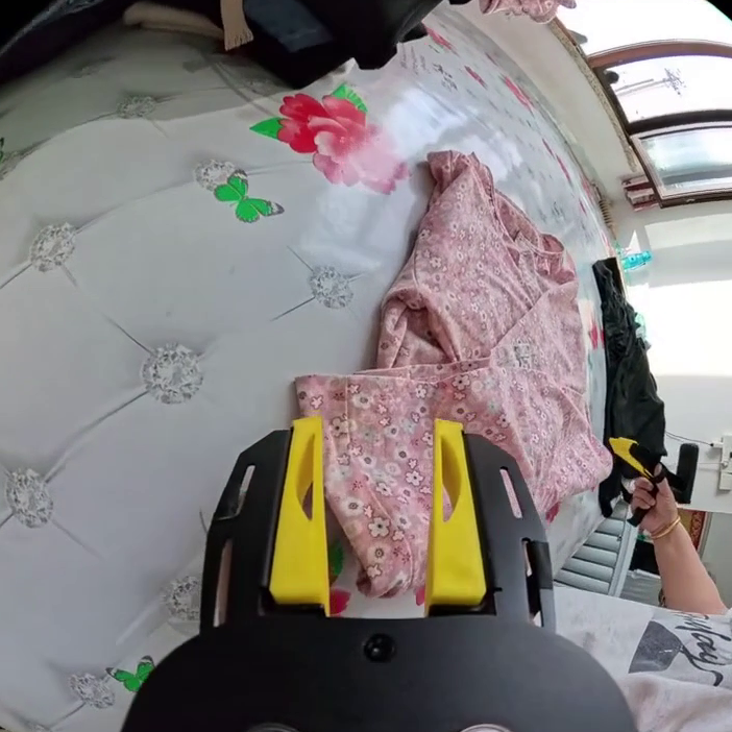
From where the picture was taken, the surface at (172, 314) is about 14.4 centimeters away.
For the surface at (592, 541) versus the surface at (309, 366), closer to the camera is the surface at (309, 366).
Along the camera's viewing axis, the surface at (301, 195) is 20.3 centimeters out.
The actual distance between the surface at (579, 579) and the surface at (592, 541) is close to 27.2 centimeters.
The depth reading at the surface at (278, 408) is 17.1 centimeters.
